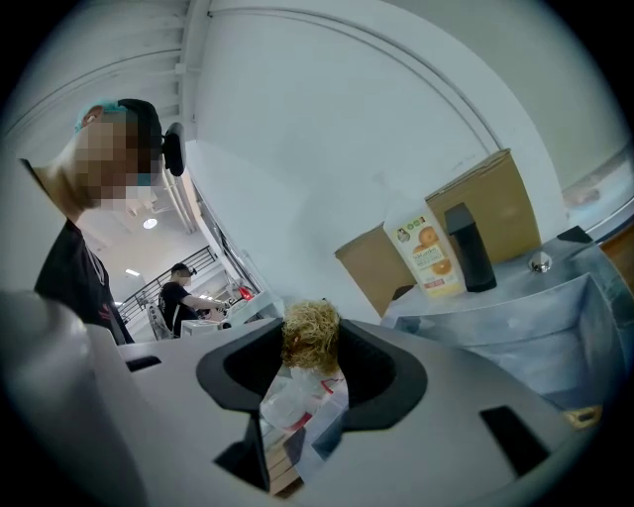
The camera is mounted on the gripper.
- the surface at column 268, row 140 further than 20 cm from cam
Yes or no?
- yes
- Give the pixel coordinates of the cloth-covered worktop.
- I can't spot any cloth-covered worktop.
- Could you check if the scrubber is closer to the camera than 23 cm? Yes or no?
- yes
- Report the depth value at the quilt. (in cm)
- No quilt in view, so I can't say.
- The surface at column 308, row 233 to the surface at column 442, row 221, how far, in cm?
- I'd say 53.0 cm.
